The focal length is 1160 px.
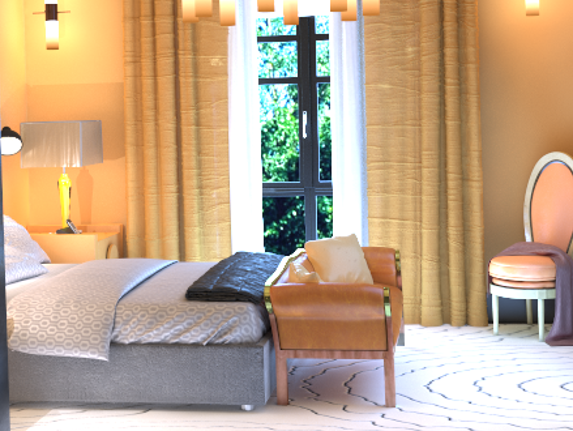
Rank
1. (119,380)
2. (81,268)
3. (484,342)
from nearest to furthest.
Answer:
(119,380) → (81,268) → (484,342)

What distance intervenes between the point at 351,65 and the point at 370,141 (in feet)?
1.72

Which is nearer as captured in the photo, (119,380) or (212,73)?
(119,380)

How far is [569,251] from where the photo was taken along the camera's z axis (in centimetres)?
749

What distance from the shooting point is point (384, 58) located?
7.71 metres

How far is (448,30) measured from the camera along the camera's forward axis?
7.57 metres

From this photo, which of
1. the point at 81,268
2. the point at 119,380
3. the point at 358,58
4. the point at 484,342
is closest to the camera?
the point at 119,380

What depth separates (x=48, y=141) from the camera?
296 inches

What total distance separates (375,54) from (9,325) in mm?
3227

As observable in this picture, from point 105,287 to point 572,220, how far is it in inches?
125

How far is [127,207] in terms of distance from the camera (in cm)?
799

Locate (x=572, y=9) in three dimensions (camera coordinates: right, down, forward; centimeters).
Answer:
(189, -136, 767)

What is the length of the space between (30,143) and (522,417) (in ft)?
12.1

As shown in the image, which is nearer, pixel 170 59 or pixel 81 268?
pixel 81 268

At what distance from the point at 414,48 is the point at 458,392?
2.61 m

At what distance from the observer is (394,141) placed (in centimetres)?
777

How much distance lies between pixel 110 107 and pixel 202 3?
2597 mm

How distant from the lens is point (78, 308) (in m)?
5.76

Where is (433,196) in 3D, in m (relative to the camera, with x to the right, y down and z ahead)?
(0.97, -0.13, 7.68)

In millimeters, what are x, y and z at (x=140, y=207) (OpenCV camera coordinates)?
(-1018, -60, 8029)

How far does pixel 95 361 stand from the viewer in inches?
226

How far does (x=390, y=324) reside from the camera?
5700 mm

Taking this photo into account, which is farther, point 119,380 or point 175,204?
point 175,204
